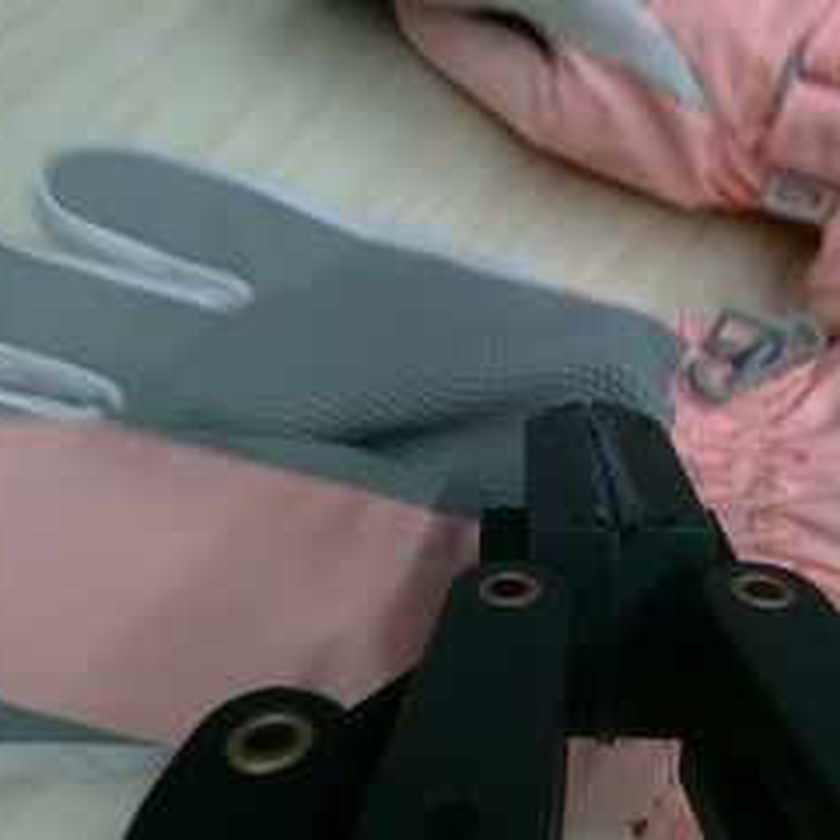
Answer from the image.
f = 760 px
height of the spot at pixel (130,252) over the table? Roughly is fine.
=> ~0.00 metres
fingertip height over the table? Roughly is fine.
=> ~0.03 metres
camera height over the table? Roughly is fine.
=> ~0.14 metres
